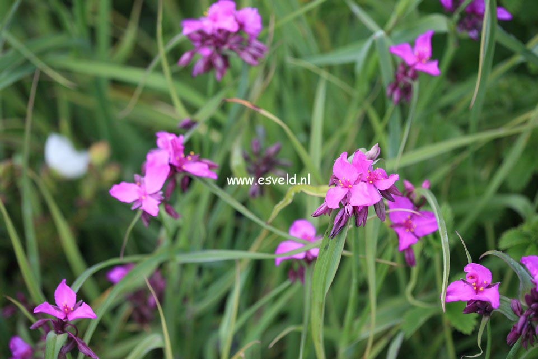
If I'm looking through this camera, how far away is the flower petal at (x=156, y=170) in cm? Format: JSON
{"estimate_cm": 42.6}

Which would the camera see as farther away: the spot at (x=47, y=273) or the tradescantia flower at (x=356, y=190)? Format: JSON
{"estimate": "spot at (x=47, y=273)"}

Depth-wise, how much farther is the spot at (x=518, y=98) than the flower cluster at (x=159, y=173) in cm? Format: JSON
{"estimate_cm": 16.8}

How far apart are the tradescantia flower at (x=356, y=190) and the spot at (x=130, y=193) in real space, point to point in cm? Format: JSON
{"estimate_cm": 13.2}

